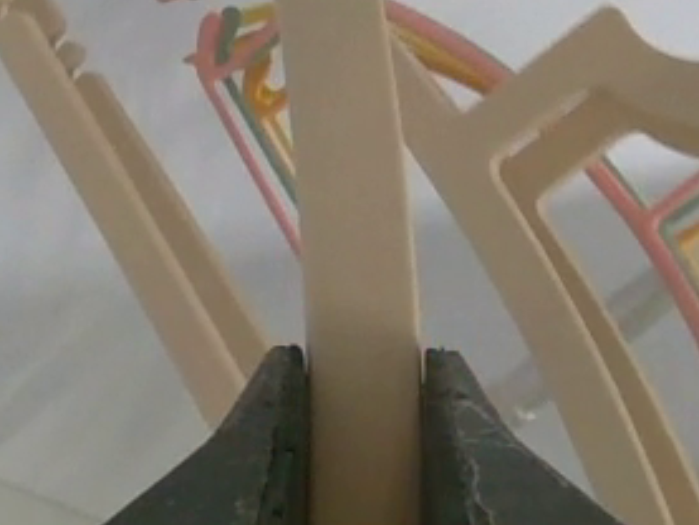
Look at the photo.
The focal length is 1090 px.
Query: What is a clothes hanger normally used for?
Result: It is used for hanging up clothes.
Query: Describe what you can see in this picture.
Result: Dark gripper fingers are at the bottom around an upright tan bar, with more tan pieces and pink, green and yellow hanger-like shapes behind it against a pale background.
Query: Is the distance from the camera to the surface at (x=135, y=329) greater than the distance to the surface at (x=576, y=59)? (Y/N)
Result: Y
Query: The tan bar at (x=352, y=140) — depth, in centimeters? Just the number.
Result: 14.8
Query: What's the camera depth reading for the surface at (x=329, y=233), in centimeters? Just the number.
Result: 14.5
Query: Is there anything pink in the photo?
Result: Yes, there are thin pink pieces in the background.
